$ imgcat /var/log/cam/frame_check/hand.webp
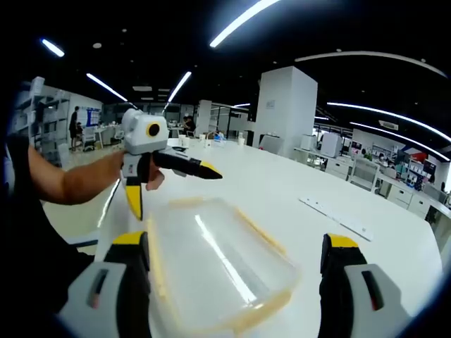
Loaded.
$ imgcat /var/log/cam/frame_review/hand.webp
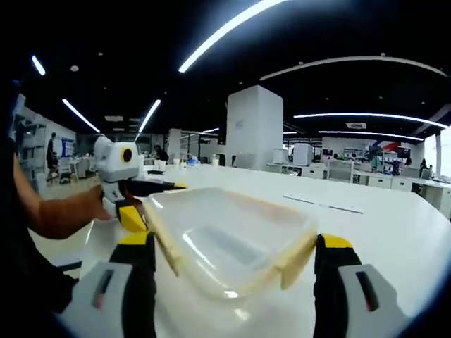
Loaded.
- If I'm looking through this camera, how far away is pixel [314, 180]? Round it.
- 86cm
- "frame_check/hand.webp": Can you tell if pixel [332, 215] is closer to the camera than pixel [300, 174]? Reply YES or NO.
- YES
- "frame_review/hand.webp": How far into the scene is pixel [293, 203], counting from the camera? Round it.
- 43cm
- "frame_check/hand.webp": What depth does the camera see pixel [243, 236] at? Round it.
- 27cm
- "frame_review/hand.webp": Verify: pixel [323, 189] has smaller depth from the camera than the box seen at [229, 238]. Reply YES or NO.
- NO
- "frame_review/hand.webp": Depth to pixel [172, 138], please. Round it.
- 541cm
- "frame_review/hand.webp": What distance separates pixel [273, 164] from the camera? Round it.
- 279cm
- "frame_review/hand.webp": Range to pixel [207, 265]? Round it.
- 16cm
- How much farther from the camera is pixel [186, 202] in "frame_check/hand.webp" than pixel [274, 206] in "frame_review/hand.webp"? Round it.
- 19cm
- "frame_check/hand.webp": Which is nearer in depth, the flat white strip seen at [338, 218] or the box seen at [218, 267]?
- The box
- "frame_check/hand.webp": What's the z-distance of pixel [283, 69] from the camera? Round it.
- 263cm
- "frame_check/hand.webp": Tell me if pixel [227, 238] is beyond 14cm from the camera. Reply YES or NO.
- YES
